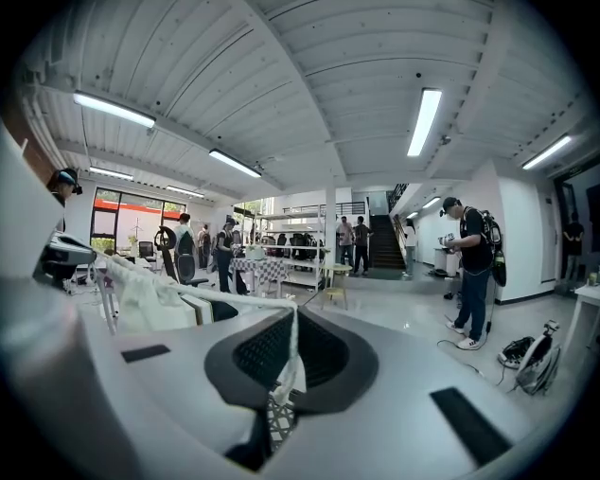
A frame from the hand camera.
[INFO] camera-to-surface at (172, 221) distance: 13.5 ft
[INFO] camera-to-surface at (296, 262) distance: 11.7 ft
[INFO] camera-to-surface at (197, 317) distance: 1.2 ft
